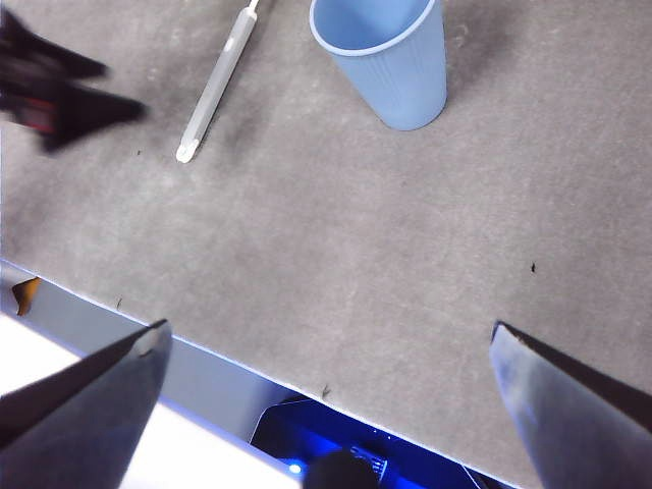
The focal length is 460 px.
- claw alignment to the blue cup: 4cm right and 7cm up
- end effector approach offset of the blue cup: 19cm
